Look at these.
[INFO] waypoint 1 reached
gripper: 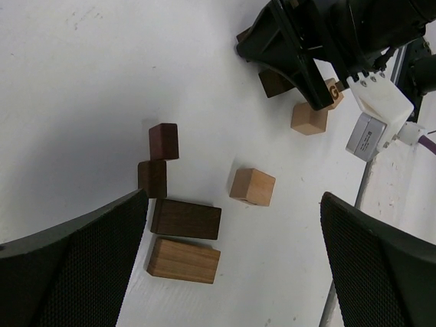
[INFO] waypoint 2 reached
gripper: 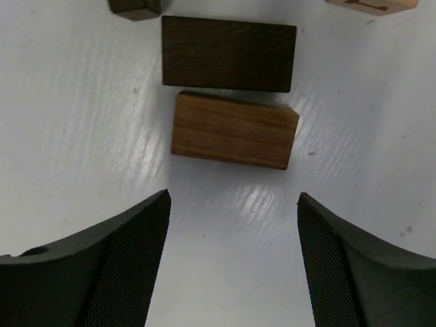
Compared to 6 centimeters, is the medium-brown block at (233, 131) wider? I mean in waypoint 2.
No
